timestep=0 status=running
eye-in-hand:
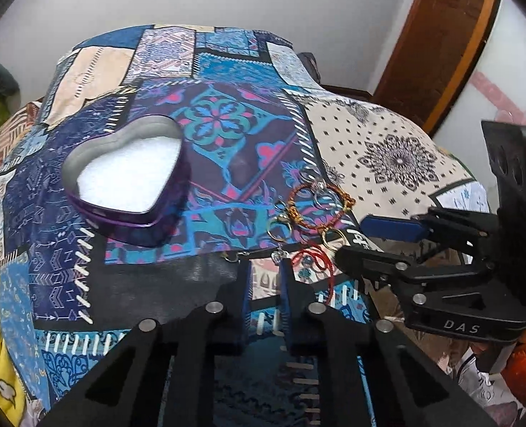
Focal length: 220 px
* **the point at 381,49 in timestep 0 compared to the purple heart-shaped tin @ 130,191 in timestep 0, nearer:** purple heart-shaped tin @ 130,191 in timestep 0
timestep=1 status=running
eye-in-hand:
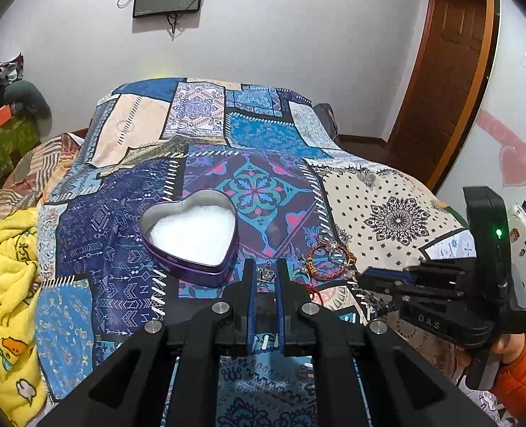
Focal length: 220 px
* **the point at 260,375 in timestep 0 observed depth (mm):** 90
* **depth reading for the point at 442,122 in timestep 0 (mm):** 808
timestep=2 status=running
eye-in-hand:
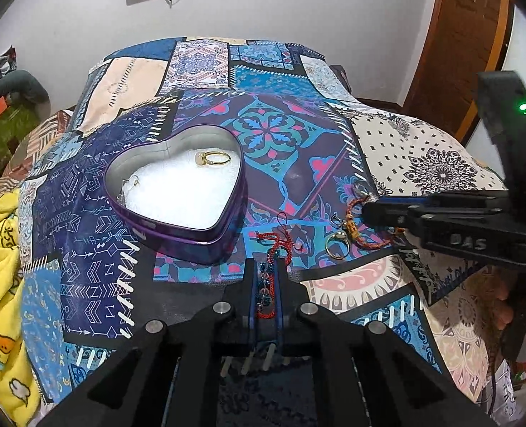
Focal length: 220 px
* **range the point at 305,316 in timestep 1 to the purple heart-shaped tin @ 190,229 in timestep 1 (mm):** 161
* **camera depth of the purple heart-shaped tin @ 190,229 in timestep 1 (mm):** 208
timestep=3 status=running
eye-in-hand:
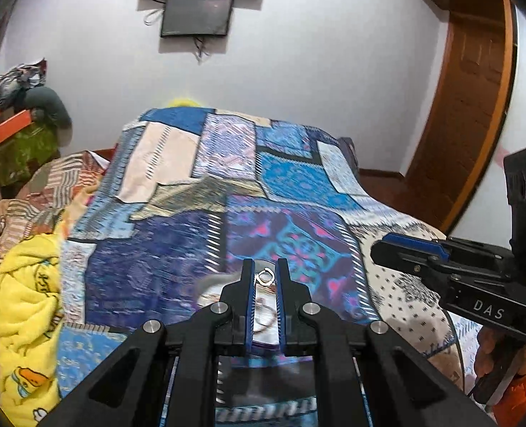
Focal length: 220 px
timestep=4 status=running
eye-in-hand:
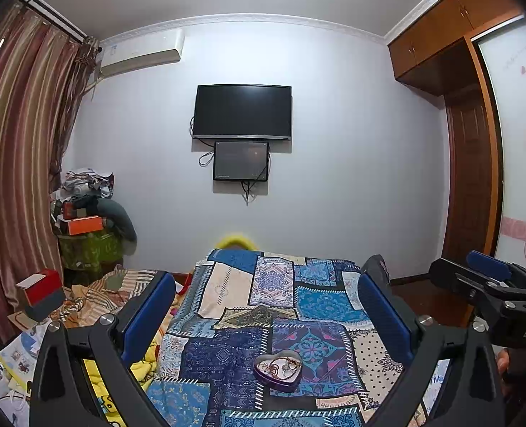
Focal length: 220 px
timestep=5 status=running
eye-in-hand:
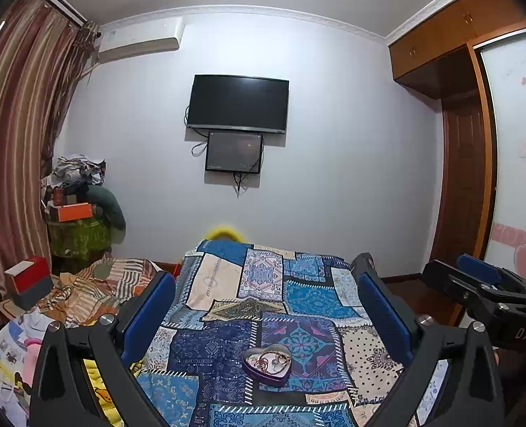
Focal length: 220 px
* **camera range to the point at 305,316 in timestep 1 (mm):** 75
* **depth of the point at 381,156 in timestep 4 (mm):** 1669
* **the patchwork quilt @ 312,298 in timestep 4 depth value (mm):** 812
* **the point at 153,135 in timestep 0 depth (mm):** 150
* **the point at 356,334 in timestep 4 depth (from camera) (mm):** 475
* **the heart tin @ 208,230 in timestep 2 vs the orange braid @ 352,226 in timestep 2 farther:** orange braid
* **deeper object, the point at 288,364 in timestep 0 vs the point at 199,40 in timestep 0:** point at 199,40 in timestep 0
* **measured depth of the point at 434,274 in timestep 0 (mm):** 88
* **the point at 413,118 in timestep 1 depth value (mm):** 1555
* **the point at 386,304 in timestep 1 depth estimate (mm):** 206
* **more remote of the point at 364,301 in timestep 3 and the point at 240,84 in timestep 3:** point at 240,84 in timestep 3
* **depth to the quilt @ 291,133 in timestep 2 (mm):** 203
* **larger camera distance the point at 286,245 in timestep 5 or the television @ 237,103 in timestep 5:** point at 286,245 in timestep 5
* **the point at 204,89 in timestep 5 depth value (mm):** 1423
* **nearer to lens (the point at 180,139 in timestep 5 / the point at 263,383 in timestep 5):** point at 263,383 in timestep 5
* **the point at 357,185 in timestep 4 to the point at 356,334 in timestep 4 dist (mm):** 1439
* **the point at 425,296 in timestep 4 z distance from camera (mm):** 1573
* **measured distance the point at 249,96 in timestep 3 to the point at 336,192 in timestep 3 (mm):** 1034
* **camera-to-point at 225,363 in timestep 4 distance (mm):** 392
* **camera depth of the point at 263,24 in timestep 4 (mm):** 1458
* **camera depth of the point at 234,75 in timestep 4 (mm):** 1529
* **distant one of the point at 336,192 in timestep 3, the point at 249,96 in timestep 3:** point at 249,96 in timestep 3
